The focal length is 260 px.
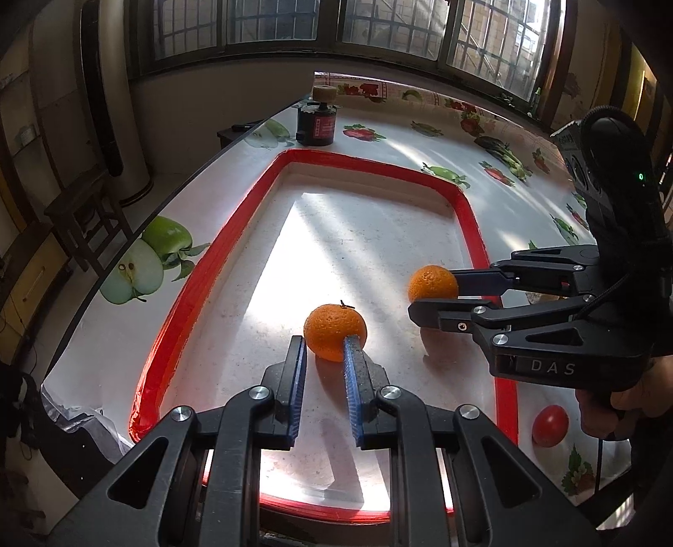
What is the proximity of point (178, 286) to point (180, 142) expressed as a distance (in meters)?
1.830

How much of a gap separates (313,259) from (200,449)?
15.9 centimetres

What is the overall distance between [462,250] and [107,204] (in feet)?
5.842

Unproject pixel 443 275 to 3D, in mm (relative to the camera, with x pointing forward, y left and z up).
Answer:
(158, -79, 0)

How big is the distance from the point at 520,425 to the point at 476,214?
24.9 centimetres

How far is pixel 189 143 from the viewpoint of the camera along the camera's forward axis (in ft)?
4.791

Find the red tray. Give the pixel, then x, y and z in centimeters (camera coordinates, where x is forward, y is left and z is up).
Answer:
[197, 286], at (15.0, 7.9, -0.7)

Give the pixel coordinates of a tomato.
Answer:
(549,425)

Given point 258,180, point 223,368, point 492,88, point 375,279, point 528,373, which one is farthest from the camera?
point 492,88

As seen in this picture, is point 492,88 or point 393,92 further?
point 492,88

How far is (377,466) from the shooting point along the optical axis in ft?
0.368

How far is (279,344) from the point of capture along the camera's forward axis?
0.155 metres

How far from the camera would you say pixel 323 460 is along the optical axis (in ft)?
0.371

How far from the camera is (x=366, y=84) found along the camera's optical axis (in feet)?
1.479

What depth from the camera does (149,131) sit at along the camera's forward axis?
1.363 metres

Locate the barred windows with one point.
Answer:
(378,25)

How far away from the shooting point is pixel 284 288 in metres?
0.183

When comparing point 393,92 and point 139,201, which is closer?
point 393,92

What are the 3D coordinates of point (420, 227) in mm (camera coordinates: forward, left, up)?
(243, -97, 49)

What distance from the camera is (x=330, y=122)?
0.332 m

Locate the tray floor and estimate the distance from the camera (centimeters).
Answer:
[336,235], 22.3 centimeters
